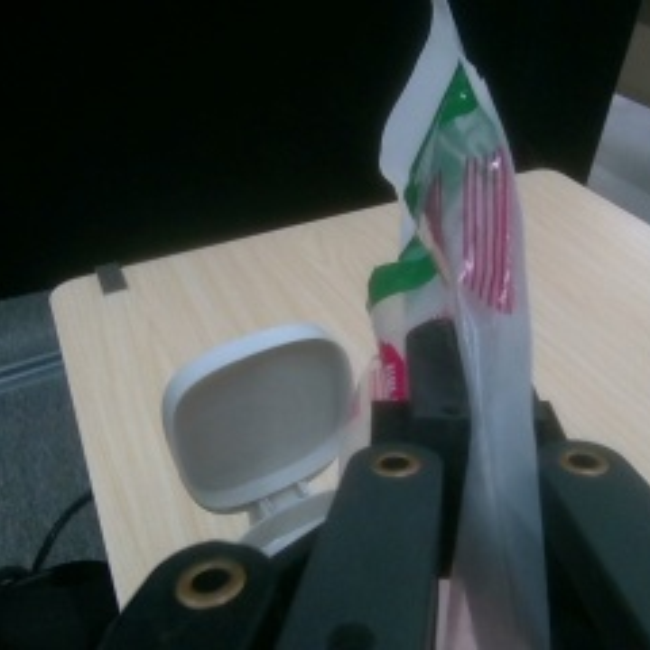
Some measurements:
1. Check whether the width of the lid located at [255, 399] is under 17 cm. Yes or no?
Yes.
